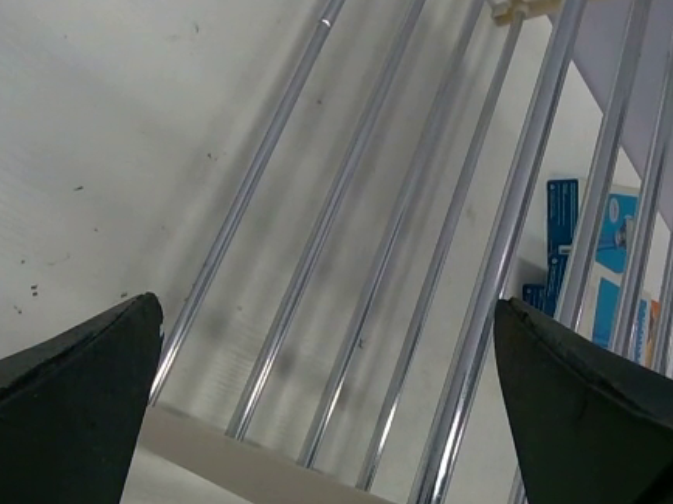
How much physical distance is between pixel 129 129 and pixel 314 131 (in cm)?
12.7

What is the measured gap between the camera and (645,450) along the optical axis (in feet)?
0.24

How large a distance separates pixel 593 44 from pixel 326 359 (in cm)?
47.5

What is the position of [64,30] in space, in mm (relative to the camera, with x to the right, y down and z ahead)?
(-127, -104, 284)

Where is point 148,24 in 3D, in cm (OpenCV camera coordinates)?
(-9.7, -11.8, 31.3)

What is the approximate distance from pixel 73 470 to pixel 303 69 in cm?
32.1

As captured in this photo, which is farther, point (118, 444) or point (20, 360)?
point (118, 444)

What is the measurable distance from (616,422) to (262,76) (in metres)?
0.32

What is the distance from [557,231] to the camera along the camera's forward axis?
0.62 m

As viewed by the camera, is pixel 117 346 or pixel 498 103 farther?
pixel 498 103

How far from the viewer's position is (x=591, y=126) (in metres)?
0.71

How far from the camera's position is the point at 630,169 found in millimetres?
802

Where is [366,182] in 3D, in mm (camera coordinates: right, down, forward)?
(22, -50, 434)

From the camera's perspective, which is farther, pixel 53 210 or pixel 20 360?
pixel 53 210

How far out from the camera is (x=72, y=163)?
287 mm

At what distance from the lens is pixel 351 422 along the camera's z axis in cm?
42.5

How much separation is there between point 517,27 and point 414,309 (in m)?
0.27

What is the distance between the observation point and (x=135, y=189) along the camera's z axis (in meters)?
0.31

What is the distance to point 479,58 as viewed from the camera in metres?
0.54

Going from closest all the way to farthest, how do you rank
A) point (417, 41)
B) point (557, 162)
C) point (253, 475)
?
point (253, 475)
point (417, 41)
point (557, 162)

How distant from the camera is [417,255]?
47.7 cm

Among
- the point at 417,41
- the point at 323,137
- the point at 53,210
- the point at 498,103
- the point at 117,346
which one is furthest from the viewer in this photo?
the point at 498,103

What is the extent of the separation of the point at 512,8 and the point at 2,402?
545 mm
